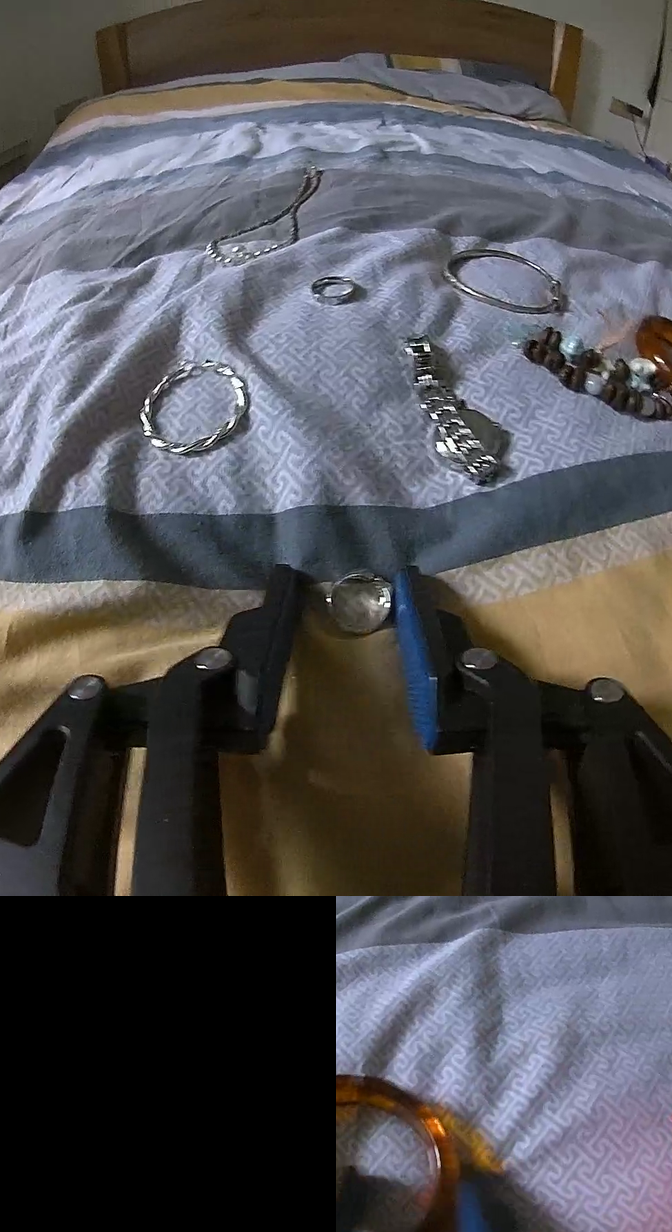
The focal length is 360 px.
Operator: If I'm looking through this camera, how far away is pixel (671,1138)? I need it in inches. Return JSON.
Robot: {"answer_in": 4.7}
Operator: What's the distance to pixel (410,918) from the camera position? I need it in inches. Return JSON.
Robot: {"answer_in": 7.6}
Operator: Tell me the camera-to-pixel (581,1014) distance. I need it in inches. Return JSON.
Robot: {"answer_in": 6.0}
